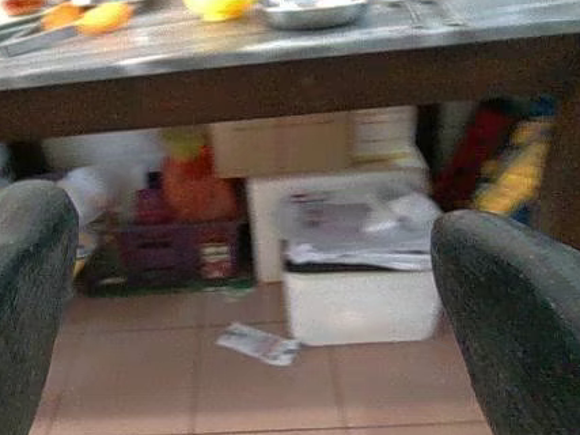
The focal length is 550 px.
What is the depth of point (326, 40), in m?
0.62
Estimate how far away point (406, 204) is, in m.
1.08
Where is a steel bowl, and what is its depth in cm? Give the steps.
Position in the image: (340, 11)
Opposite edges: (261, 10), (368, 2)
Span in the image = sqrt((368 - 261)^2 + (10 - 2)^2) = 107 px
Actual span ≈ 12.4 cm
Depth = focal length * actual span / span in the image = 550 * 12.4 / 107 = 63.7 cm
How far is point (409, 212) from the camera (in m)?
1.06
